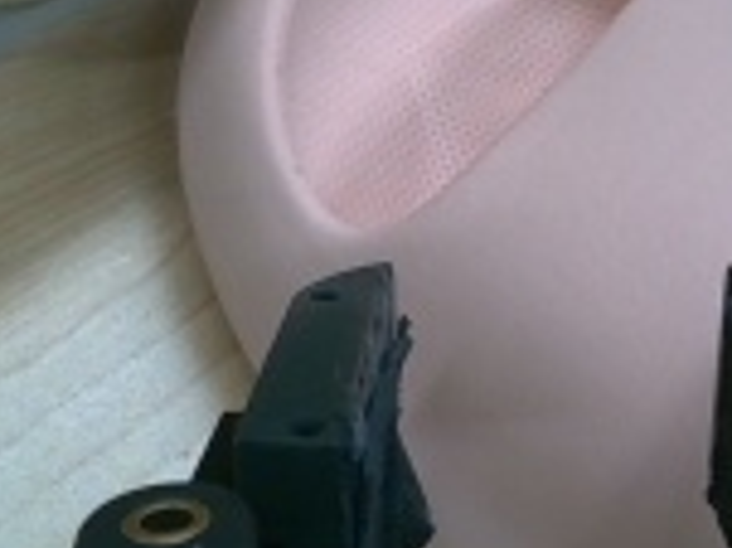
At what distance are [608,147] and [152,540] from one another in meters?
0.094

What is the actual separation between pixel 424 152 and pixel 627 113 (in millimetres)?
43

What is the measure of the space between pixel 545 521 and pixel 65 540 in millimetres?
71

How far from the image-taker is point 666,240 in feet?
0.448

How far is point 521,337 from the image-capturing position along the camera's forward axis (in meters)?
0.139

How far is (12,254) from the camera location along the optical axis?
0.572ft

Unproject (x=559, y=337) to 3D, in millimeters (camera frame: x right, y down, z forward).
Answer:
(26, 8, 137)

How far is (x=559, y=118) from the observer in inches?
5.81

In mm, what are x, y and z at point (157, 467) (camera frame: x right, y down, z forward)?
(-32, 30, 165)

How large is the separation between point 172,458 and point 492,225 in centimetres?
6.4

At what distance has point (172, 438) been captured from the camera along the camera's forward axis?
167mm

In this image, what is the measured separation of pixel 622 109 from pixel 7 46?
0.351ft

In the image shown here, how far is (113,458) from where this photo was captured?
16.4 centimetres

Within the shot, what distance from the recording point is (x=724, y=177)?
0.455 feet

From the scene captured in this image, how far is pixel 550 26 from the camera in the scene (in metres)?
0.190

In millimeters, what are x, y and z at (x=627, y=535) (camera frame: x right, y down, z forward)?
(32, 31, 122)

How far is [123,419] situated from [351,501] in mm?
97

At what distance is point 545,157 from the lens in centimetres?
14.5
